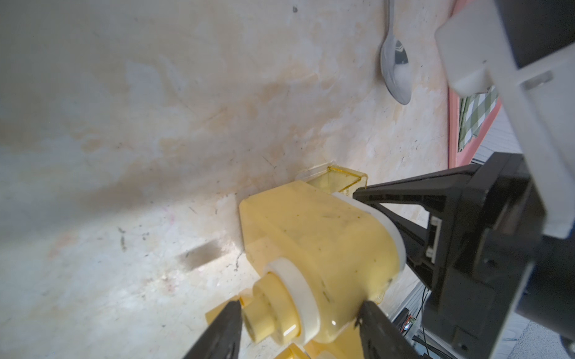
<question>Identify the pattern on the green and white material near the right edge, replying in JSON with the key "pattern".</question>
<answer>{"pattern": "checked"}</answer>
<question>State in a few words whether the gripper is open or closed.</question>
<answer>Partly open, around the yellow object</answer>
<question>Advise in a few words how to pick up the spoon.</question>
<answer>Grip it by the handle</answer>
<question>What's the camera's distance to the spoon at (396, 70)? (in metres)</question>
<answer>It's 0.179m away.</answer>
